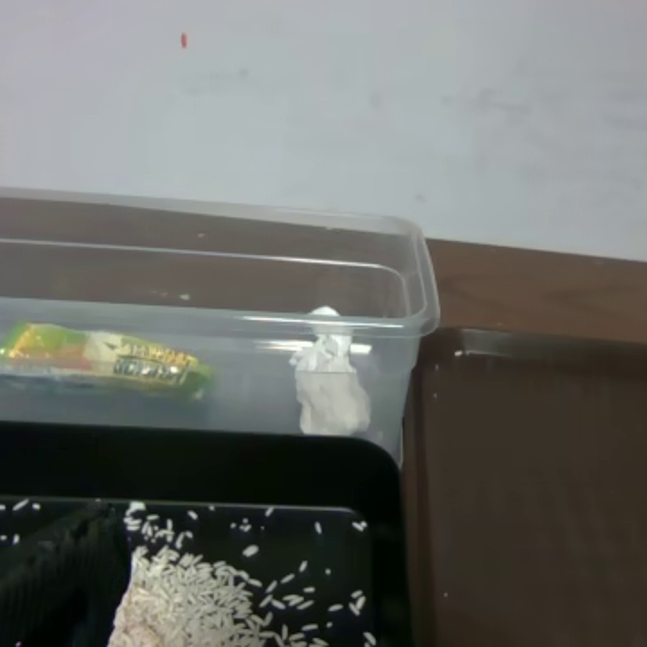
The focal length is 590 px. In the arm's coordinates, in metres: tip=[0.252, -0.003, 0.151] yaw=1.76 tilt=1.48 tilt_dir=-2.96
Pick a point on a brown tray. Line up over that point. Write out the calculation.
Brown tray: at (574, 434)
Spot straight below the gripper: below the picture
Error right in the picture ≈ 0.131 m
Error up in the picture ≈ 0.217 m
Picture right, in the arm's axes = (cos(yaw), sin(yaw)) = (cos(1.76), sin(1.76)) = (-0.188, 0.982)
Picture up, in the arm's axes = (-sin(yaw), cos(yaw)) = (-0.982, -0.188)
Move = error right · picture right + error up · picture up = 0.131 · (-0.188, 0.982) + 0.217 · (-0.982, -0.188) = (-0.238, 0.088) m
New position = tip + move = (0.252, -0.003) + (-0.238, 0.088) = (0.014, 0.085) m
Distance to move = √((-0.238)² + 0.088²) = 0.254 m
Lined up before the move (within 0.02 m)? 0.254 ≥ 0.02, so no
